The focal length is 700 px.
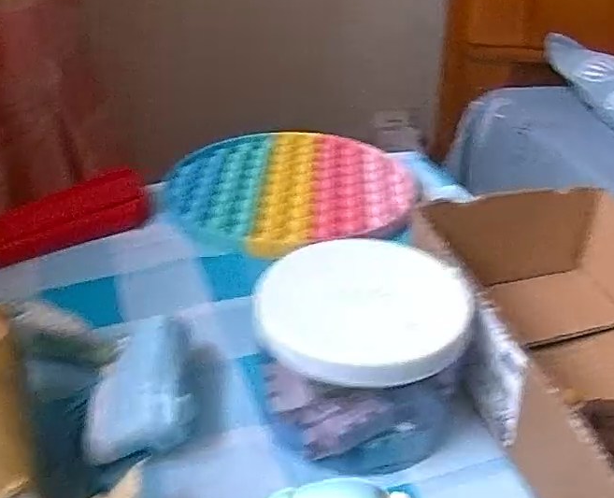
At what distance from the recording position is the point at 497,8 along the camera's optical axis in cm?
112.8

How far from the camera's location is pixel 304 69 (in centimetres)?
128.2

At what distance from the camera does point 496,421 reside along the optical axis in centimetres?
33.0

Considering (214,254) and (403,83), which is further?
(403,83)

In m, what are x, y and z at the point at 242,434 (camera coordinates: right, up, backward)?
(-0.032, -0.091, -0.336)

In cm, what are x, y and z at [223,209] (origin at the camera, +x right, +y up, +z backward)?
(-6.1, 3.0, -51.8)

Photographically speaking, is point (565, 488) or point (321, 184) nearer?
point (565, 488)

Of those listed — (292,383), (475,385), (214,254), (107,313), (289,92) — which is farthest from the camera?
(289,92)

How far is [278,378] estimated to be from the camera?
0.325 metres

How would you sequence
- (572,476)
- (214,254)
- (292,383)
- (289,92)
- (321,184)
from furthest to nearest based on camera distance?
(289,92) > (321,184) > (214,254) > (292,383) > (572,476)

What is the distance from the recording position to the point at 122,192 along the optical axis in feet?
1.706

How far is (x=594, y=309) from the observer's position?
1.379 feet

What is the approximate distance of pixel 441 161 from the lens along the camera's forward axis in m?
1.316

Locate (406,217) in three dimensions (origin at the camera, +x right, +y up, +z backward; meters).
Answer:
(0.073, 0.025, -0.520)

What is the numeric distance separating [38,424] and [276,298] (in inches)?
5.73

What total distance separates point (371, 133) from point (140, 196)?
933 mm

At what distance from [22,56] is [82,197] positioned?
235mm

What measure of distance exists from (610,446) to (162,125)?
1.074m

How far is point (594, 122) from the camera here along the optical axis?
1.080 metres

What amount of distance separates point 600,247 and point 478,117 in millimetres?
771

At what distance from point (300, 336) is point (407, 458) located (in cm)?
8.3

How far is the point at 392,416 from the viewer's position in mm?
301
